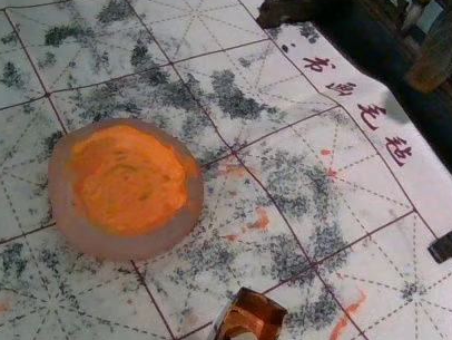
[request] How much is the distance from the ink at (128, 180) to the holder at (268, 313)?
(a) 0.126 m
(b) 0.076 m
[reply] a
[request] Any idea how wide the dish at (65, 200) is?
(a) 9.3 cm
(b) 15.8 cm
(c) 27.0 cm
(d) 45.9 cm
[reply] a
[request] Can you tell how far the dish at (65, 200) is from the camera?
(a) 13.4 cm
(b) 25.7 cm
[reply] b
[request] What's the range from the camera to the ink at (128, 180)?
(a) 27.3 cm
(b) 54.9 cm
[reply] a
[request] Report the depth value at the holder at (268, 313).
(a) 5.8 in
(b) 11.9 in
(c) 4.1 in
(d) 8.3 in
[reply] d
